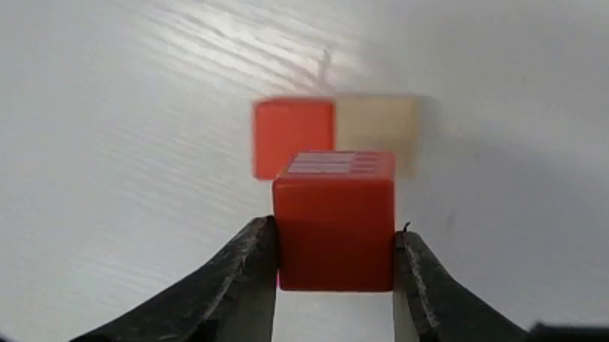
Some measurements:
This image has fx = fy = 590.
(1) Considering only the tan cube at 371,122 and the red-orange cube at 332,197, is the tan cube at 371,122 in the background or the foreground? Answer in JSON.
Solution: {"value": "the background"}
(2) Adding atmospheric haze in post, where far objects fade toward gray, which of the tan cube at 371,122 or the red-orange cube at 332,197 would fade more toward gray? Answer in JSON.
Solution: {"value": "the tan cube"}
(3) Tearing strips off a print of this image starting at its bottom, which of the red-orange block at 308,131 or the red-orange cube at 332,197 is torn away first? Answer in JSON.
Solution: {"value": "the red-orange cube"}
